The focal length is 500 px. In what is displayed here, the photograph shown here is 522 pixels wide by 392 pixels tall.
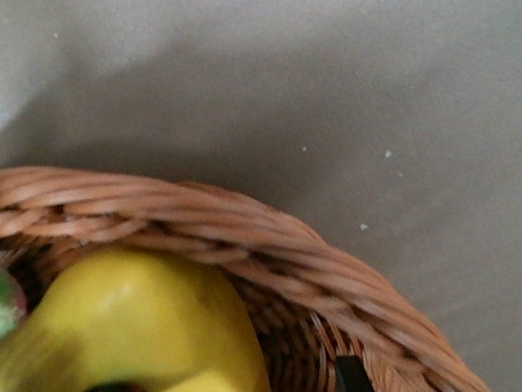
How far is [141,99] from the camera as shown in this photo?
0.17m

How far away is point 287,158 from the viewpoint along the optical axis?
6.90 inches

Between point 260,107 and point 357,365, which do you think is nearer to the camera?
point 357,365

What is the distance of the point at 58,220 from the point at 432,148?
0.393ft

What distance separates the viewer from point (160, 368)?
0.425 feet

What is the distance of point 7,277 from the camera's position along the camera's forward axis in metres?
0.16

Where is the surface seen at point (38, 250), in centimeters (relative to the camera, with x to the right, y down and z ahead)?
(-8.0, 2.0, 18.0)

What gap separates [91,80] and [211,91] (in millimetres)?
41

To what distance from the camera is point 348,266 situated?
0.12 m

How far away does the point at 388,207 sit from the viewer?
0.18m

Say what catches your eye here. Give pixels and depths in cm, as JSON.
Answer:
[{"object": "wicker basket", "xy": [234, 225], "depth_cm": 11.5}, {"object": "yellow banana", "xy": [196, 363], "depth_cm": 13.7}]

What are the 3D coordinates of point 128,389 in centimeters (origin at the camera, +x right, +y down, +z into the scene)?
(-4.4, 6.4, 16.5)

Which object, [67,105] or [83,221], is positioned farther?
[67,105]

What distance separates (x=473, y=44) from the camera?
154 mm

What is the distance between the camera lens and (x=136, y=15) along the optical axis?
0.16 metres

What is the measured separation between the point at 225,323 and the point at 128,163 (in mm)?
71

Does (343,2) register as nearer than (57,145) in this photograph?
Yes
